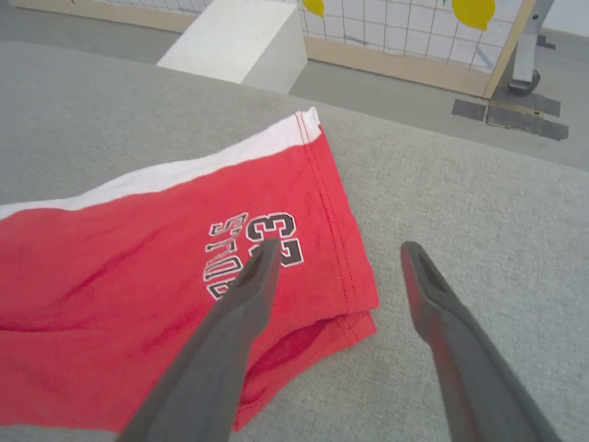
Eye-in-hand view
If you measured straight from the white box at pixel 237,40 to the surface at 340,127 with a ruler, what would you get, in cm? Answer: Just about 55 centimeters.
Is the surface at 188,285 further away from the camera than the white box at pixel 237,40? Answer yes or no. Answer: no
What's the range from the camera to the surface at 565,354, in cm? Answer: 15 centimeters, roughly.
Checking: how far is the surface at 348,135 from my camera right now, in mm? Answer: 255 millimeters, roughly.
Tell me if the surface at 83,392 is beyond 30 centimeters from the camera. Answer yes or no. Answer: no
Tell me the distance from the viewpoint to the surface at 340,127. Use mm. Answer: The camera is 262 millimeters from the surface at 340,127.
